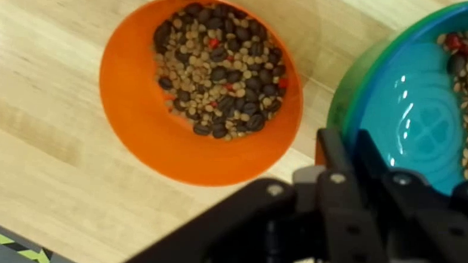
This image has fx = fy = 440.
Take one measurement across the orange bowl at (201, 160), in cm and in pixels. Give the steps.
True size ≈ 12.1 cm
Opposite edges: (103, 57), (299, 123)
Apparent size = √((299 - 103)² + (123 - 57)²) = 207 px
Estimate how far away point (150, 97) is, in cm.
29.1
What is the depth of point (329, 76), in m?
0.286
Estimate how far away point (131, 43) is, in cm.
25.7
